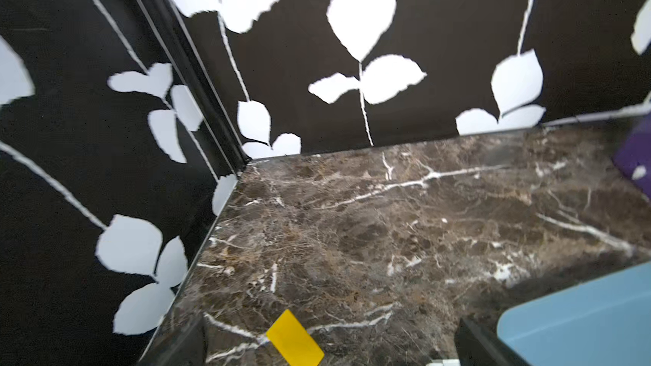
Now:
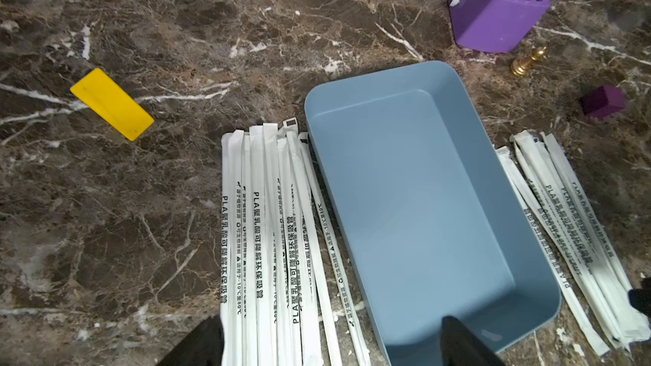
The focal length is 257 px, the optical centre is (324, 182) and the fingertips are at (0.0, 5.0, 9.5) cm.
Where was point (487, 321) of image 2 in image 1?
out of view
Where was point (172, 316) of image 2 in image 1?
out of view
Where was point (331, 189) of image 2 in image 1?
out of view
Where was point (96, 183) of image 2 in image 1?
out of view
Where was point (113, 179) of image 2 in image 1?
out of view
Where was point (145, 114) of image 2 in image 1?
[317, 348]
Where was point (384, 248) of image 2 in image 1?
out of view
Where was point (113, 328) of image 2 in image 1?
out of view
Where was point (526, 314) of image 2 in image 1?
out of view
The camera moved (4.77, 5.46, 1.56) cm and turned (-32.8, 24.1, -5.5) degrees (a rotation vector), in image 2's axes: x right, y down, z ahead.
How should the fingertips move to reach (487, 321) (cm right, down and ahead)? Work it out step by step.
Same point in image 1: out of view, so can't triangulate
Depth by eye ≈ 25.7 cm
Right of the camera ≈ 16.3 cm
Down from the camera ≈ 13.1 cm
Offset = (right, down, depth) − fingertips = (16.3, 13.1, 25.7) − (0.0, 5.0, 9.5) = (16.3, 8.1, 16.2) cm
Between the fingers? no
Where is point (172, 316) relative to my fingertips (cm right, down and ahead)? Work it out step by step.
Same point in image 1: out of view, so can't triangulate
Depth by eye ≈ 22.1 cm
Right of the camera ≈ -13.1 cm
Down from the camera ≈ 10.8 cm
Offset = (right, down, depth) − fingertips = (-13.1, 10.8, 22.1) − (0.0, 5.0, 9.5) = (-13.1, 5.8, 12.6) cm
Between the fingers? no
